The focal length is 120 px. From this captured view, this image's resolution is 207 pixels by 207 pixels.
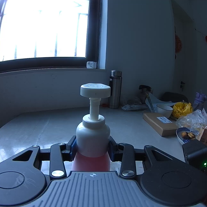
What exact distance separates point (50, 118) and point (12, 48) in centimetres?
59.4

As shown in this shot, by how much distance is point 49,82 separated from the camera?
692 mm

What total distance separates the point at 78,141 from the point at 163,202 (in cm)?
8.8

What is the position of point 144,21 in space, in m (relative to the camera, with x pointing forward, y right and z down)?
(0.802, 0.342, -0.681)

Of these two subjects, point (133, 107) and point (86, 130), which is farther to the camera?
point (133, 107)

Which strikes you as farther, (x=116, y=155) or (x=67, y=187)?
(x=116, y=155)

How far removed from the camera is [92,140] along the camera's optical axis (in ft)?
0.338

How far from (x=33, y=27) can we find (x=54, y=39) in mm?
206

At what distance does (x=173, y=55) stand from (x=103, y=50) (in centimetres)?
72.7

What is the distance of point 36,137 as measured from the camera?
43.5 centimetres

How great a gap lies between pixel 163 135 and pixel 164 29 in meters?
0.977

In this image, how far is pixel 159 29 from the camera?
867mm

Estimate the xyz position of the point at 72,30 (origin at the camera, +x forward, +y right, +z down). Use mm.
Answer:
(809, -239, -577)

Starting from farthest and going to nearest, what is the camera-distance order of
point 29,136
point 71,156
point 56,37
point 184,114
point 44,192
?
1. point 56,37
2. point 184,114
3. point 29,136
4. point 71,156
5. point 44,192

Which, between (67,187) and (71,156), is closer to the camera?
(67,187)

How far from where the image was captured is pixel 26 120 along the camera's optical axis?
578mm

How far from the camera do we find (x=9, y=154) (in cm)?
29.8

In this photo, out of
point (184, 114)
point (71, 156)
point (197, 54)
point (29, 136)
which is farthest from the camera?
point (197, 54)

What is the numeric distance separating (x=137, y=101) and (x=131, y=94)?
7.7 cm

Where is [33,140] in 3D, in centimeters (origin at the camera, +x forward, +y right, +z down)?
(41.2, -27.7, 14.0)

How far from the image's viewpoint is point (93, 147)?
0.105 m

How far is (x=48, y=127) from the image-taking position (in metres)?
0.532

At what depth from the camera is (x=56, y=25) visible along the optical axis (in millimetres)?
745
